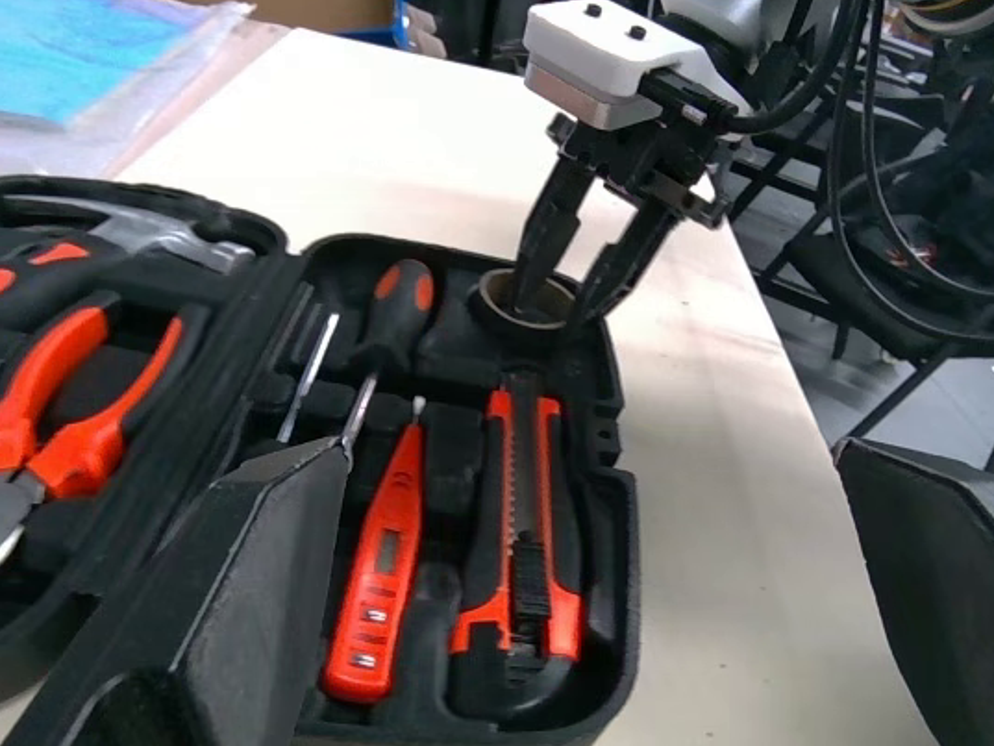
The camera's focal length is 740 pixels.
**Question:** Let's figure out how wide the red-and-black utility knife @ (519, 628) is. Use inches. Tell me briefly.
**Answer:** Something like 1.4 in.

**Question:** For the red-and-black utility knife @ (519, 628) and the screwdriver @ (402, 295), which is farther from the camera? Tell me briefly.
**Answer:** The screwdriver is further away.

